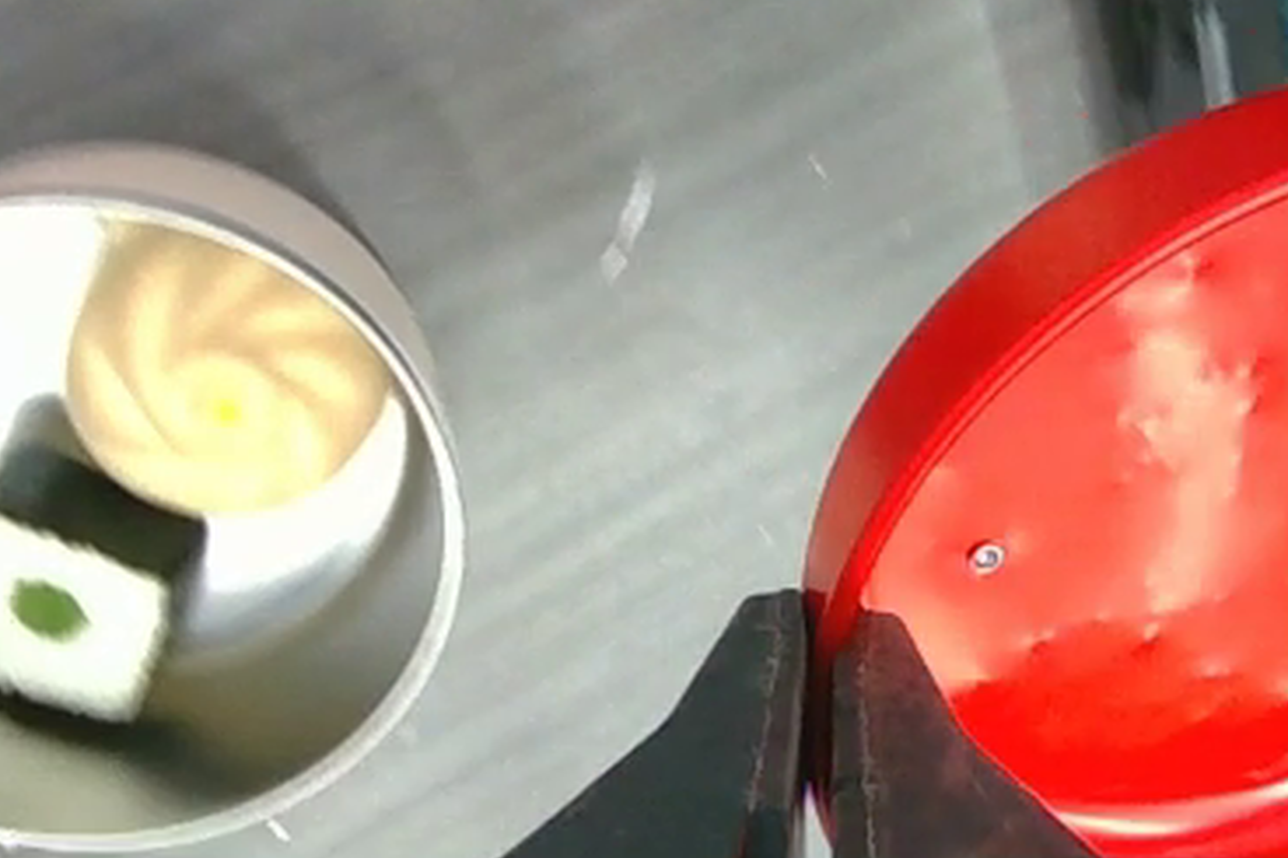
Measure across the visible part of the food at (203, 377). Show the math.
Real size ≈ 5.2 cm
Opposite edges: (81, 316), (350, 451)
Apparent size = √((350 - 81)² + (451 - 316)²) = 301 px
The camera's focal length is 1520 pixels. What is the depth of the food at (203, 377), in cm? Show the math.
Distance = focal length × real size / apparent size = 1520 × 5.2 / 301 = 26.3 cm
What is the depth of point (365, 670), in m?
0.29
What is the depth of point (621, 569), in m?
0.34
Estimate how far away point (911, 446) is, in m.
0.12
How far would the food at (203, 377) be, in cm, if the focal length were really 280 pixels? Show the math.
Distance = focal length × real size / apparent size = 280 × 5.2 / 301 = 4.8 cm
